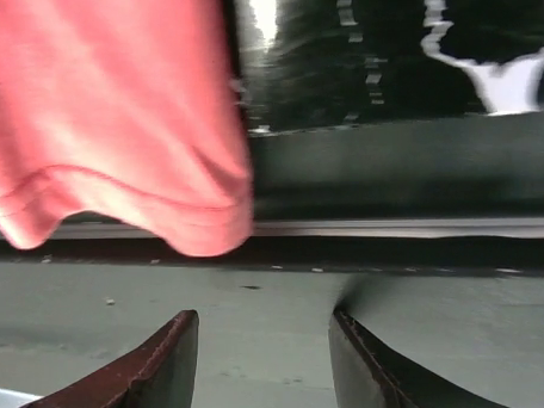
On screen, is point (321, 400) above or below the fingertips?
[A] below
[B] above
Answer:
A
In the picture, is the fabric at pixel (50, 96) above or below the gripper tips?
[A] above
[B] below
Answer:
A
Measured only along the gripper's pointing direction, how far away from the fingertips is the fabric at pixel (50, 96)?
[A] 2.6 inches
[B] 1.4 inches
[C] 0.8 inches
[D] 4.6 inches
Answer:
C
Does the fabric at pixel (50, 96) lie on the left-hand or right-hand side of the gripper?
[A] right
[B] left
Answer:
B
